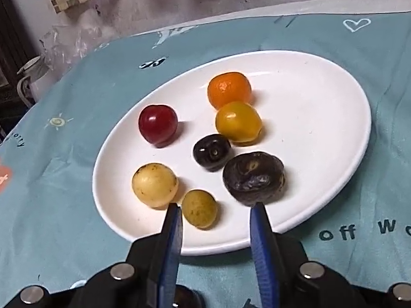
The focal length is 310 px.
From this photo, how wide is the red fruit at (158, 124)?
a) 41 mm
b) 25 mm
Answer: a
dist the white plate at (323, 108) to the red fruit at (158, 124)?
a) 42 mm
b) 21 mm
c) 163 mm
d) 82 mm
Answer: c
